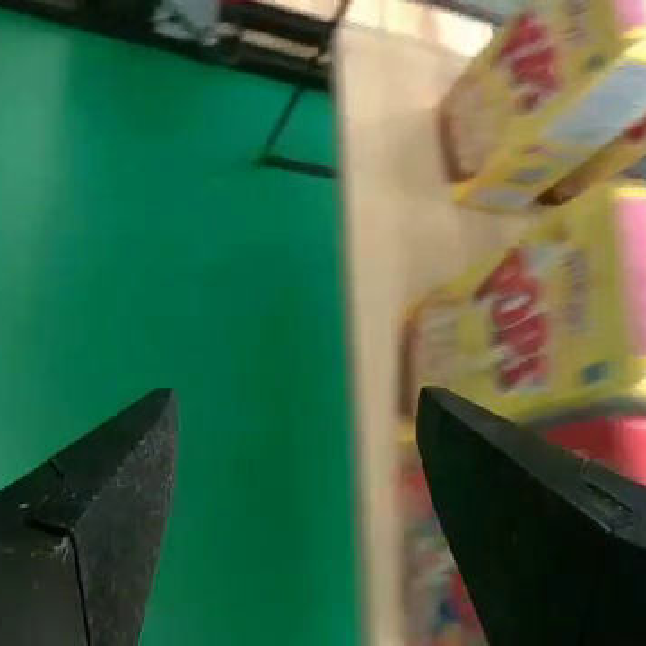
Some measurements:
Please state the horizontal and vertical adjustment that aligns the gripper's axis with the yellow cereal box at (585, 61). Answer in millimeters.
130 mm to the right and 72 mm up
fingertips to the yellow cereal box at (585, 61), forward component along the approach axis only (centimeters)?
17.4 cm
